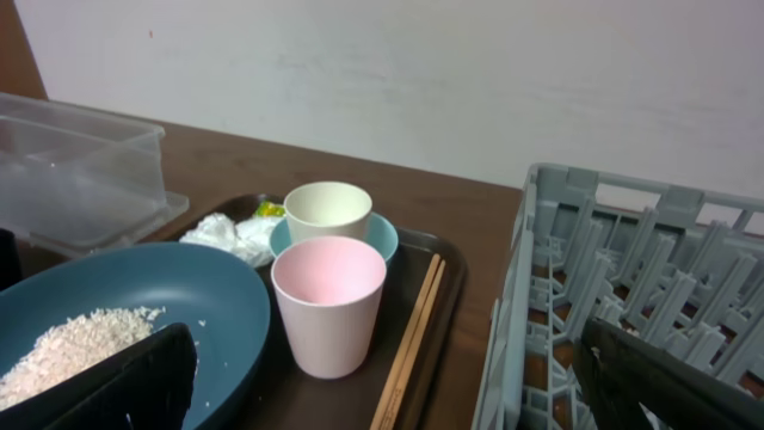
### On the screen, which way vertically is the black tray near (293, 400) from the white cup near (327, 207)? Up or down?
down

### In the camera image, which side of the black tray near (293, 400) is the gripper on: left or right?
right

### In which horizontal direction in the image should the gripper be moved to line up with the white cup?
left

